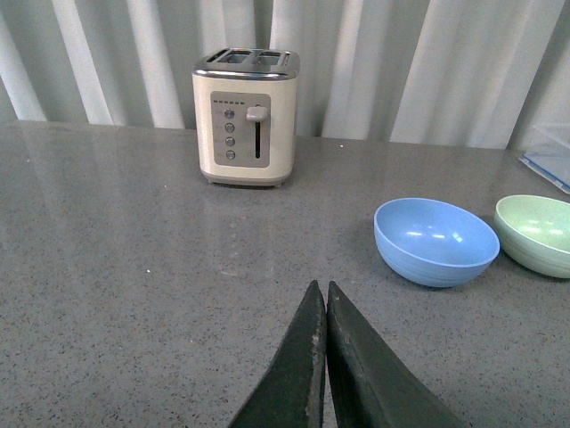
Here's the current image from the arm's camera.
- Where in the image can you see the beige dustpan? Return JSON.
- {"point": null}
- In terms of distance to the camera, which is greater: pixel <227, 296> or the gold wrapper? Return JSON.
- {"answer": null}
